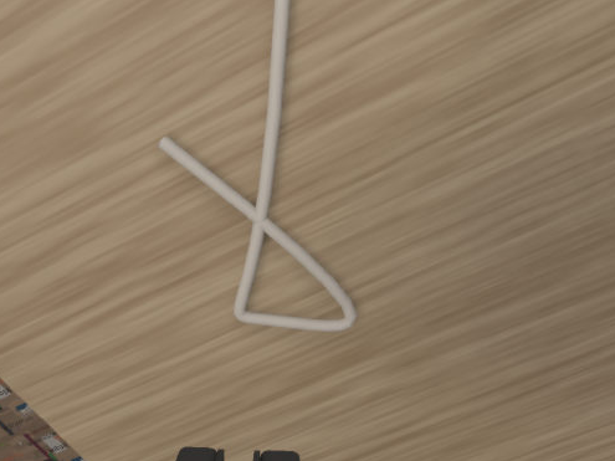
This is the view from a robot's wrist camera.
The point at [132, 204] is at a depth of 30.3 centimeters.
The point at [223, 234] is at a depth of 31.4 centimeters.
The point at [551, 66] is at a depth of 28.0 centimeters.
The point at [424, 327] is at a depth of 34.9 centimeters.
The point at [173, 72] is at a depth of 27.3 centimeters.
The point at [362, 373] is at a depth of 36.4 centimeters.
